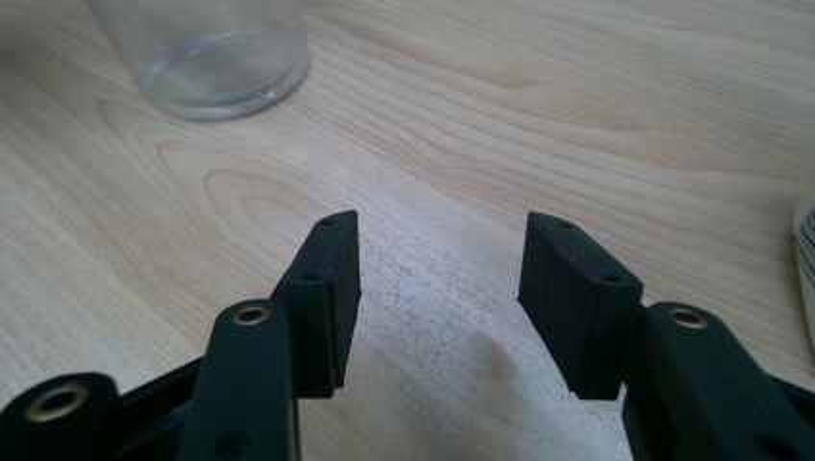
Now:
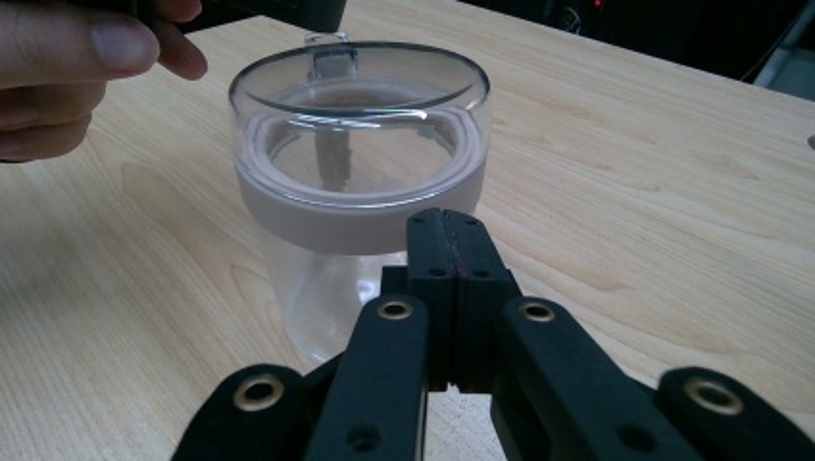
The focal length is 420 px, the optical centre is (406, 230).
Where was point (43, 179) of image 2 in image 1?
out of view
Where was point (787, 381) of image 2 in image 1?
[690, 146]
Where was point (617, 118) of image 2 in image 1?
out of view
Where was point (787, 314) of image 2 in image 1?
[699, 92]
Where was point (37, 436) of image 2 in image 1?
out of view
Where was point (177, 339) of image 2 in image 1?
[33, 171]
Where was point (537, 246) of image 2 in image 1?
[443, 56]
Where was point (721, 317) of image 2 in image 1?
[633, 101]
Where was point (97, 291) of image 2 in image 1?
out of view
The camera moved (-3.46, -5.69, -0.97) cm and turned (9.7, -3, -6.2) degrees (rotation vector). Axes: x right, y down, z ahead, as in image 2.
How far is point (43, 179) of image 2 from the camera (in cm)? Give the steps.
Same point in image 1: out of view, so can't triangulate
Depth: about 25.4 cm
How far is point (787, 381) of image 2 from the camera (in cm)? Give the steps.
Same point in image 1: (690, 146)
Lens distortion: small
Corrected for the turn = (690, 146) rotated by (-9.7, 3, 6.2) degrees = (723, 249)
Shift in y = 249 - 381 = -132 px
Pixels from centre = 249 - 230 = 19 px
Depth = (focal length * move down - pixels from centre * move ahead) / shift = (420 * (-5.69) - 19 * (-0.97)) / (-132) = (-2389.8 - (-18.43)) / (-132) = -2371.37 / (-132) = 18.0 cm
